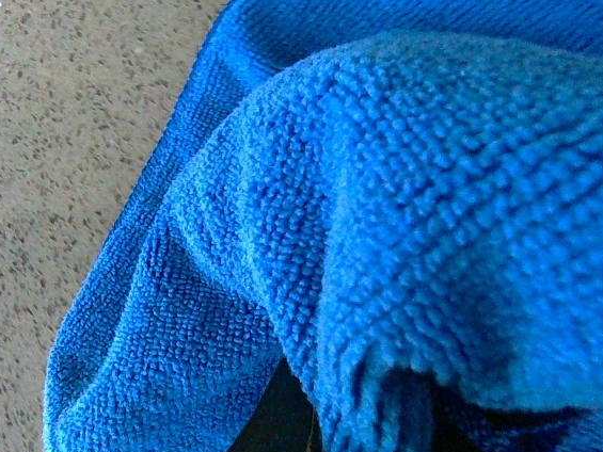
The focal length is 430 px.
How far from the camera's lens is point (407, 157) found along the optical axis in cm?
5.9

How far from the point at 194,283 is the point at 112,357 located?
29 millimetres

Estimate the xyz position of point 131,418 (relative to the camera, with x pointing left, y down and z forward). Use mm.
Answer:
(39, 44, 96)

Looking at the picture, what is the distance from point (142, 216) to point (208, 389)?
62mm

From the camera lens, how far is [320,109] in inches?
2.61

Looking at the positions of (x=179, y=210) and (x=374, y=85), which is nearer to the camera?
(x=374, y=85)

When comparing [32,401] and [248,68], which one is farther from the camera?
[32,401]

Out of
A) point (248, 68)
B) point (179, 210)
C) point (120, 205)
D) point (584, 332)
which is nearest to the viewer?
point (584, 332)

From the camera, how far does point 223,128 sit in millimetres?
85

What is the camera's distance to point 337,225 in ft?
0.21

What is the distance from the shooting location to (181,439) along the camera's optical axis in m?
0.10

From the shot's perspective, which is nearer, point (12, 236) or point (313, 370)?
point (313, 370)

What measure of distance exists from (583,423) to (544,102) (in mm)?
72

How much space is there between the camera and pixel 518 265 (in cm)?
6.0

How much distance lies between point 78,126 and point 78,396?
98 mm

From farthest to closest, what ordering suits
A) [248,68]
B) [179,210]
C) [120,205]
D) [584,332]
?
[120,205] → [248,68] → [179,210] → [584,332]

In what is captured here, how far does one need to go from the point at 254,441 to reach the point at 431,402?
1.03 inches

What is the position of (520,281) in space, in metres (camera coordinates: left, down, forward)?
(-0.030, 0.008, 0.060)

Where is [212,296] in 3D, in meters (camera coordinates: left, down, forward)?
(0.020, 0.016, 0.095)

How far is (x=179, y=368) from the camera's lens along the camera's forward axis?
94 millimetres

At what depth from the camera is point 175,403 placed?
96mm

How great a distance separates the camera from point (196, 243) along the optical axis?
9.1 centimetres

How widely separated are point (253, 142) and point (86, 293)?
0.09 meters
